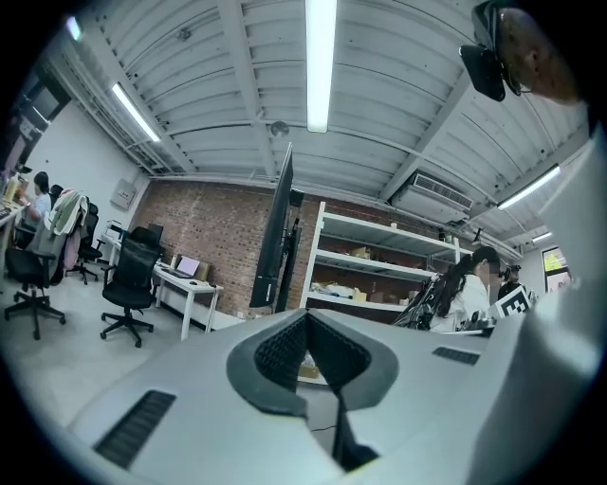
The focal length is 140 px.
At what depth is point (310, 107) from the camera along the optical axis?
97.5cm

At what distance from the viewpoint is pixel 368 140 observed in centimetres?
151.9

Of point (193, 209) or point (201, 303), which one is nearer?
point (201, 303)

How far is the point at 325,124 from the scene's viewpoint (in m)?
1.117

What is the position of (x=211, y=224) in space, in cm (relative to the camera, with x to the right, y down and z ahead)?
(-161.0, -28.3, 221.3)

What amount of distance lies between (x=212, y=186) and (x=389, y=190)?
3.191m

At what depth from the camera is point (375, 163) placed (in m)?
1.824

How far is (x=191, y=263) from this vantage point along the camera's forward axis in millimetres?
1710

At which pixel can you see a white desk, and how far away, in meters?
(184, 283), 1.291 meters

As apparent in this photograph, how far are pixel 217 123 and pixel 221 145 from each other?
0.696 m

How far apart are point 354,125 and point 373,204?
124.0 centimetres

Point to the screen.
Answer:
(277, 236)

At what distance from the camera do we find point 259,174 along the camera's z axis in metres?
2.414

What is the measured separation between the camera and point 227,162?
7.856 ft

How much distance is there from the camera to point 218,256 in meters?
2.060

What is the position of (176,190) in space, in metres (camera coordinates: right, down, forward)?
(-2.829, -1.103, 2.466)

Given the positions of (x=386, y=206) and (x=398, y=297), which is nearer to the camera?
(x=398, y=297)

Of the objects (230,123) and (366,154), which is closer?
(230,123)

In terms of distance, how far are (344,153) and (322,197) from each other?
2.526 feet
